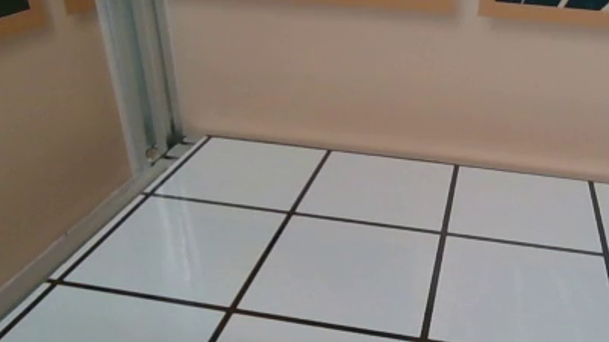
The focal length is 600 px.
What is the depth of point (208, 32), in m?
0.487
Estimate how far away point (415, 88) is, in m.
0.479
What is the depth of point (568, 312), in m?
0.317
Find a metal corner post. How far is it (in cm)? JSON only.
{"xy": [131, 29], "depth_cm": 46.7}
